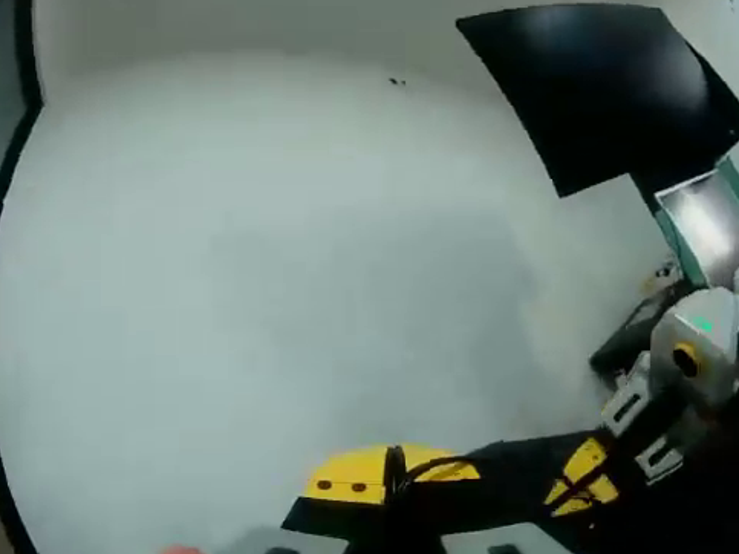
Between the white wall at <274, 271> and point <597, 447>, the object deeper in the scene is the white wall at <274, 271>.
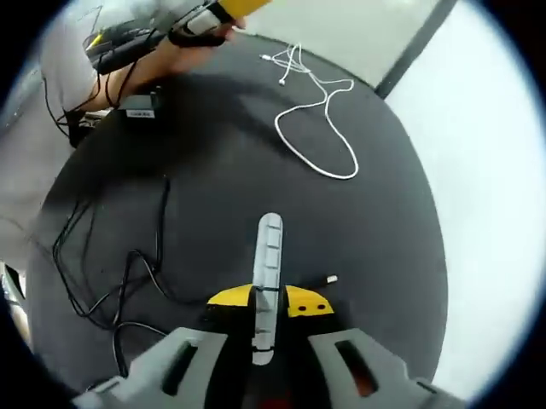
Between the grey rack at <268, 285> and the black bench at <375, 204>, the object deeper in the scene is the black bench.
